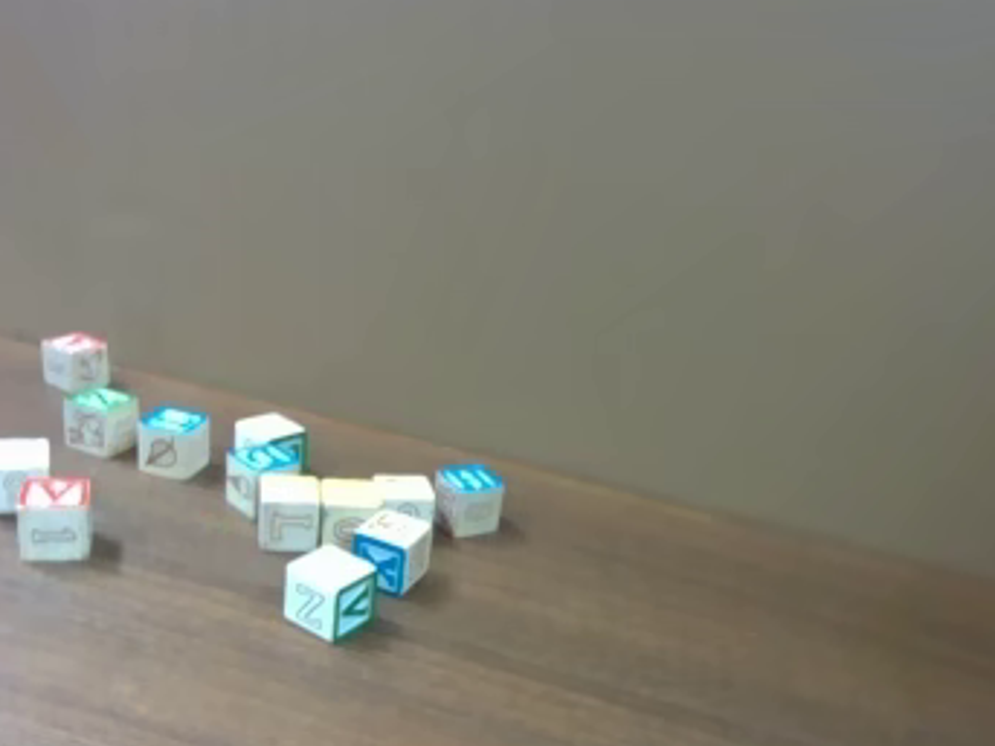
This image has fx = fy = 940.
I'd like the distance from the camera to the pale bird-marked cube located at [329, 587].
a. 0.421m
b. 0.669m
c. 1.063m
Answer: a
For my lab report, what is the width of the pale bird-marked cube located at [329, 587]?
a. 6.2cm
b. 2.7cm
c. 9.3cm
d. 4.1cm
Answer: d
